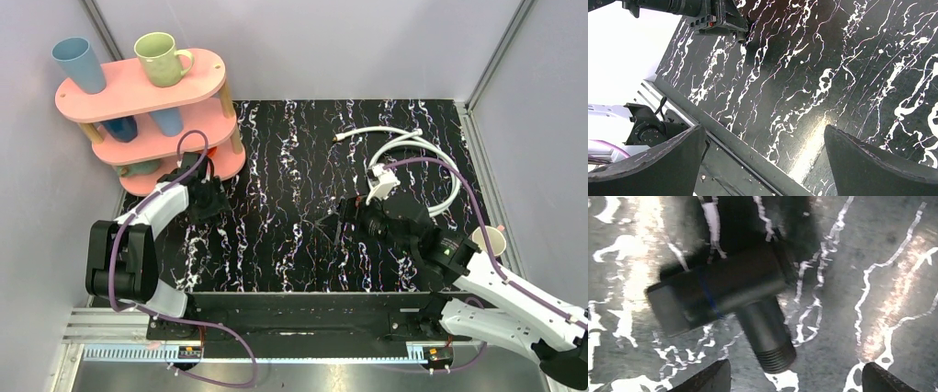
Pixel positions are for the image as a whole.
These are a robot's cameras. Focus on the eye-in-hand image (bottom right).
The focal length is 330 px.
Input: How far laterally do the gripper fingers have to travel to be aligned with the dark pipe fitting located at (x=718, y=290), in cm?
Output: left by 3.2 cm
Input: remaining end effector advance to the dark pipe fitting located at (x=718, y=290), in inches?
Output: 0.7 in
